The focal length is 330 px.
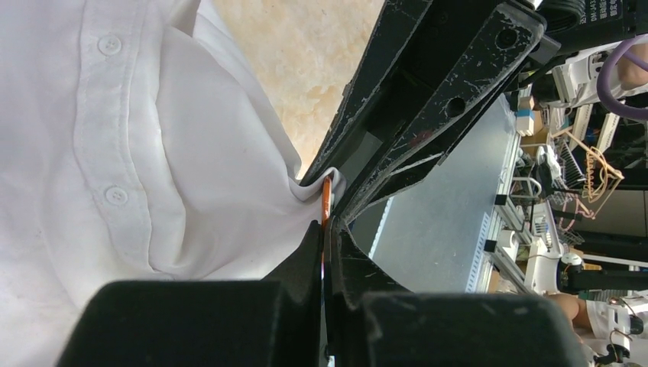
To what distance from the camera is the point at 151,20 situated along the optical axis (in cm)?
24.9

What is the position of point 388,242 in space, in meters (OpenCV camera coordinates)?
(0.093, 0.093, 0.520)

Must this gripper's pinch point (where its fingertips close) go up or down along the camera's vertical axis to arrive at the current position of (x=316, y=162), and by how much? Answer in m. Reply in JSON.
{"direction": "up", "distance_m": 0.029}

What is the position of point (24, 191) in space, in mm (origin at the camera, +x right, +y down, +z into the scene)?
(-206, 5, 221)

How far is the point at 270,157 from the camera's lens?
0.241 meters

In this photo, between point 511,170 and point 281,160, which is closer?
point 281,160

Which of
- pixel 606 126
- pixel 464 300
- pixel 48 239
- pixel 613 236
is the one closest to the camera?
pixel 464 300

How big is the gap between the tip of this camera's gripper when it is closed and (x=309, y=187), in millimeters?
24

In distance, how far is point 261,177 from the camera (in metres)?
0.242

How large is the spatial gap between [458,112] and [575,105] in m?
1.698

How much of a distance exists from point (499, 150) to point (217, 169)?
79.1 centimetres

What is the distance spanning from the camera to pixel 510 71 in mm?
138

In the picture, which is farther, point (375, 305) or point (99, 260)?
point (99, 260)

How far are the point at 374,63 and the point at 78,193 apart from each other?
0.719 ft

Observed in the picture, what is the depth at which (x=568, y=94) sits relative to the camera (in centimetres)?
129.2

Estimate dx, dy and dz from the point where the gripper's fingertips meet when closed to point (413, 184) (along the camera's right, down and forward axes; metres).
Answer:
(0.050, -0.019, 0.048)

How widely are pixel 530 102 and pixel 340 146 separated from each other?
977 mm

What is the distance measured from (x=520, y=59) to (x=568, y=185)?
3601mm

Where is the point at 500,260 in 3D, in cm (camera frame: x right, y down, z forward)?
(41.1, 18.5, 79.0)

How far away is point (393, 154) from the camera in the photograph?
15.2 cm

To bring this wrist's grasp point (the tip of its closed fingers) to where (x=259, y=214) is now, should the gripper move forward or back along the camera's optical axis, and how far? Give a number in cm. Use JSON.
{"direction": "forward", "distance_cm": 8.9}

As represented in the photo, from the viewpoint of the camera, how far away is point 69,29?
23.4cm

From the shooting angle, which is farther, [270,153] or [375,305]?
[270,153]

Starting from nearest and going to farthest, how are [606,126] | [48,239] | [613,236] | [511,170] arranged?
[48,239] → [511,170] → [606,126] → [613,236]

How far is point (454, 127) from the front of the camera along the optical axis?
0.172 metres

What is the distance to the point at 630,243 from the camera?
137.75 inches
